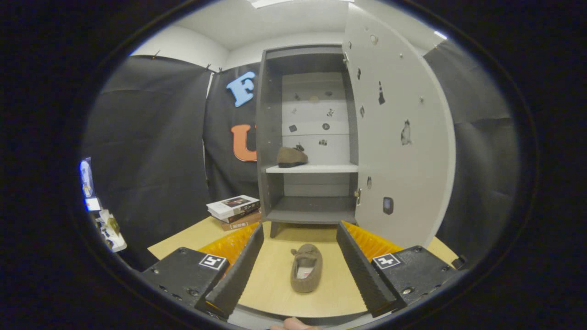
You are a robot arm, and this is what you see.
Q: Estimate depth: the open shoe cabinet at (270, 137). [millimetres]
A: approximately 591 mm
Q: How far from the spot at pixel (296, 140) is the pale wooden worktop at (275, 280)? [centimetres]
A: approximately 69.3 cm
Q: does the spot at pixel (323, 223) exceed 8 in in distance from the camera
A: yes
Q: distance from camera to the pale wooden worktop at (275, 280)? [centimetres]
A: approximately 30.6 cm
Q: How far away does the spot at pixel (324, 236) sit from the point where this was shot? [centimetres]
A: approximately 54.1 cm
